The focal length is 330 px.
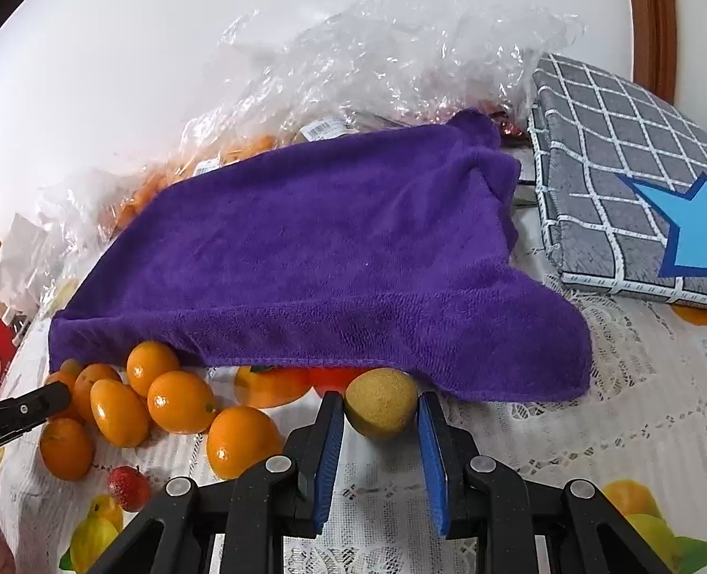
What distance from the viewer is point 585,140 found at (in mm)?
200

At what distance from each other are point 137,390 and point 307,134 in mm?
287

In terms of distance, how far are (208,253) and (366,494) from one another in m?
0.219

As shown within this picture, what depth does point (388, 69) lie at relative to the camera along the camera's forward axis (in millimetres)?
309

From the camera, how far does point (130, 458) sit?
0.451 feet

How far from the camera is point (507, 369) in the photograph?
112 millimetres

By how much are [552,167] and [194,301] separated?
10.44 inches

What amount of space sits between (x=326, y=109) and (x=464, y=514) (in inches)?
14.46

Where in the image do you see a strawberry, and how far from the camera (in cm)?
(129, 487), 10.9 cm

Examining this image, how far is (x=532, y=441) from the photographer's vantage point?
0.338 ft

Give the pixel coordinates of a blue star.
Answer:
(660,204)

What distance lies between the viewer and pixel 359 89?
1.041 feet

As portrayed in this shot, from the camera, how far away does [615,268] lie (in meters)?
0.127

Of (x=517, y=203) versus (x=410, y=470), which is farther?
(x=517, y=203)

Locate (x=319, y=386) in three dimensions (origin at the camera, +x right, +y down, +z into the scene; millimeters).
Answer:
(-16, 46, 148)

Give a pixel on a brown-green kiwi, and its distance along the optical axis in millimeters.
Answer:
(382, 400), 108 millimeters

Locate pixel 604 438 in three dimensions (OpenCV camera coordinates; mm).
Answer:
(98, 57, 92)

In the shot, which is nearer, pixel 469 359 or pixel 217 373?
pixel 469 359

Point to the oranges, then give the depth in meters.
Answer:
[180, 400], 0.132 meters

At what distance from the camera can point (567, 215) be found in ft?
0.513

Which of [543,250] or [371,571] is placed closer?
[371,571]
